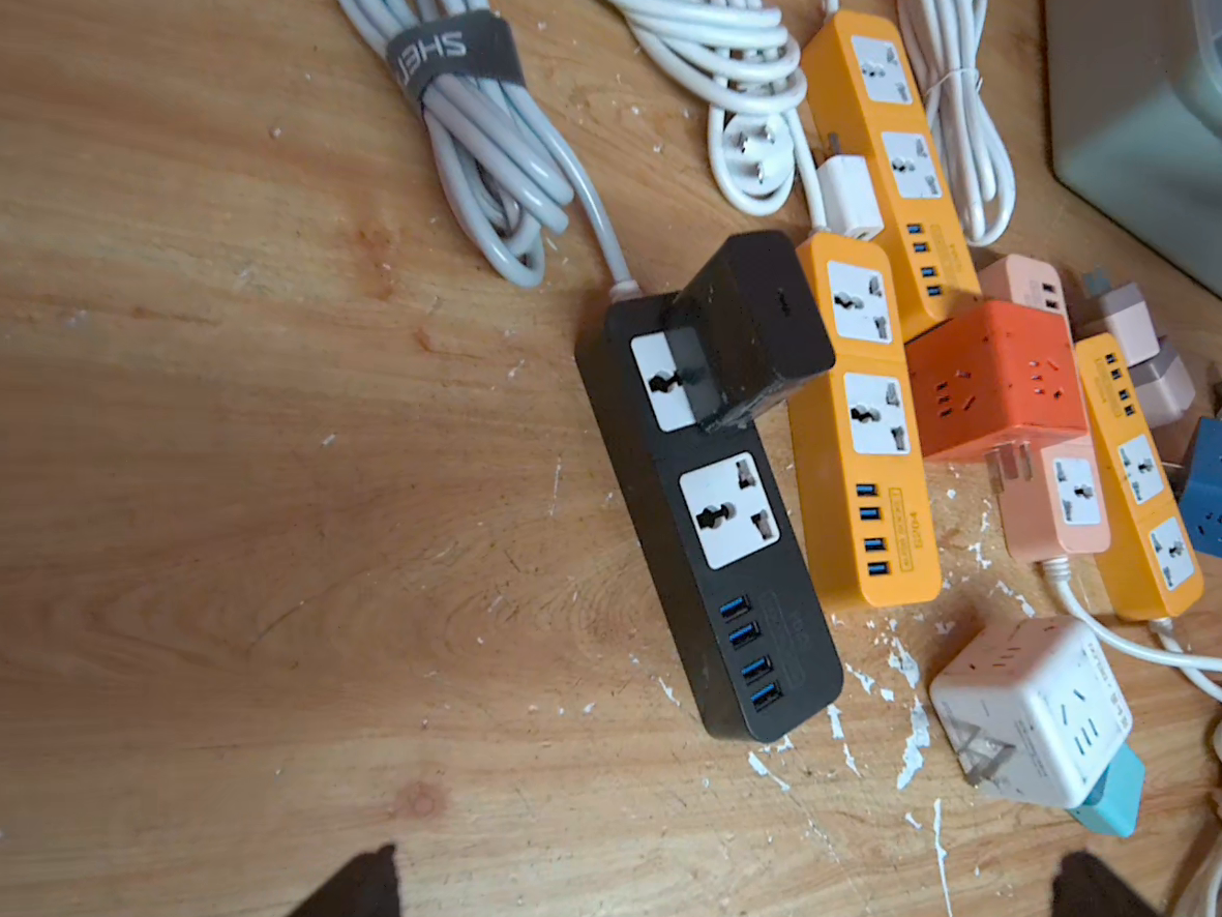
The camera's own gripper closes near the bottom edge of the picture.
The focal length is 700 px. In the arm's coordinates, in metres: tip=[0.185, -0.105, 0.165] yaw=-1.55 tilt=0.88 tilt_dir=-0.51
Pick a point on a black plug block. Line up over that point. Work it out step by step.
Black plug block: at (721, 551)
Going straight down, the gripper lands at: (465, 774)
Offset right in the picture ≈ 0.076 m
Offset up in the picture ≈ 0.068 m
Picture right, in the arm's axes = (cos(yaw), sin(yaw)) = (cos(-1.55), sin(-1.55)) = (0.021, -1.000)
Picture up, in the arm's axes = (-sin(yaw), cos(yaw)) = (1.000, 0.021)
Move = offset right × picture right + offset up × picture up = 0.076 × (0.021, -1.000) + 0.068 × (1.000, 0.021) = (0.070, -0.075) m
New position = tip + move = (0.185, -0.105) + (0.070, -0.075) = (0.255, -0.180) m
Length of the move = √(0.070² + (-0.075)²) = 0.103 m
Lined up before the move (within 0.02 m)? 0.103 ≥ 0.02, so no
